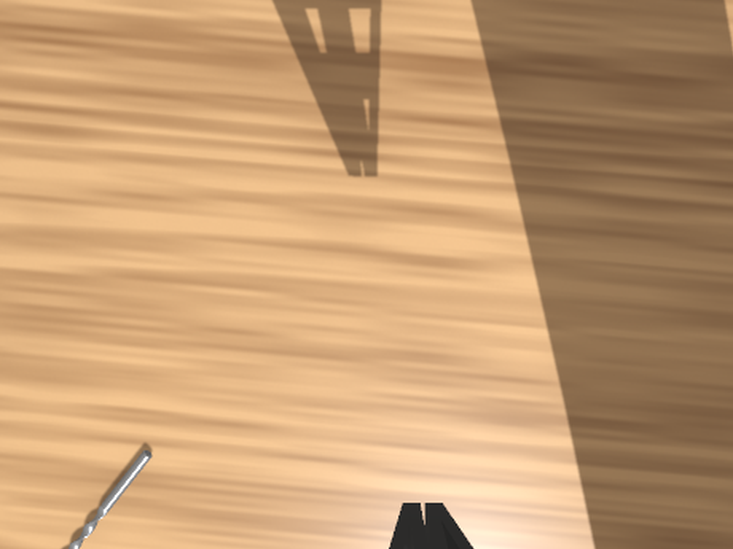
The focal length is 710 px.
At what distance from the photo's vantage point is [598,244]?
0.207 metres

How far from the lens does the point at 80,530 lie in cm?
22.3

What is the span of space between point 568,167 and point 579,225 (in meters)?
0.017

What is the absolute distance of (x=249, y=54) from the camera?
0.200 m

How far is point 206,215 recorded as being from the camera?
8.17 inches

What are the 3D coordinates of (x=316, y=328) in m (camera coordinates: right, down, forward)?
(-0.015, 0.016, 0.212)

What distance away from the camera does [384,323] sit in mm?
212

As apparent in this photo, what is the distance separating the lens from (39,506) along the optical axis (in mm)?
222

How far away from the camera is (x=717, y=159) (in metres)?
0.203

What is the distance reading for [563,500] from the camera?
0.720 feet

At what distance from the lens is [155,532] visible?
223mm

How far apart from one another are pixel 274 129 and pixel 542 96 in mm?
76

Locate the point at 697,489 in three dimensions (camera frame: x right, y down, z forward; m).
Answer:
(0.101, 0.066, 0.218)

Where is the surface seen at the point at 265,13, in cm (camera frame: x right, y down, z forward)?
(-2.8, -7.3, 19.9)

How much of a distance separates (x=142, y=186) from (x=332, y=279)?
0.061 metres
